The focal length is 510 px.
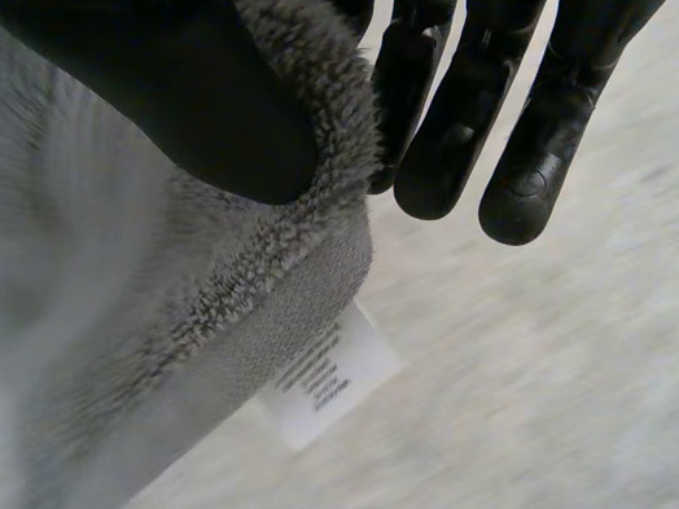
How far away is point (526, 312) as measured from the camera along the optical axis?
1.792ft

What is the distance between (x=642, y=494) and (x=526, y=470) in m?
0.14

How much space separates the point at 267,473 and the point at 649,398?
1.399 feet

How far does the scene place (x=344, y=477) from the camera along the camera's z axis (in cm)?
53.2

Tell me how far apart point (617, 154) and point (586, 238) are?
100 millimetres

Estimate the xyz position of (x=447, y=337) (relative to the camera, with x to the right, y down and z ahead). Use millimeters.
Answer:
(114, 87, 538)

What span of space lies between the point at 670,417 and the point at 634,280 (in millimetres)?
163

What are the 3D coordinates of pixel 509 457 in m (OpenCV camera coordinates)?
(0.184, 0.219, 0.554)

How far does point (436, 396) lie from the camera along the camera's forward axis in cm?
54.1

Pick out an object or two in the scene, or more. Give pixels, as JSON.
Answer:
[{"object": "white care label", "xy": [327, 377]}]

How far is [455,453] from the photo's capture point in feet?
1.79

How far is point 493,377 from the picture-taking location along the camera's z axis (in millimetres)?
546

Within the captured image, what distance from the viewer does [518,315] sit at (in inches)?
21.46

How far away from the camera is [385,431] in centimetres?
53.7

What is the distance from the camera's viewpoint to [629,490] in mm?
571
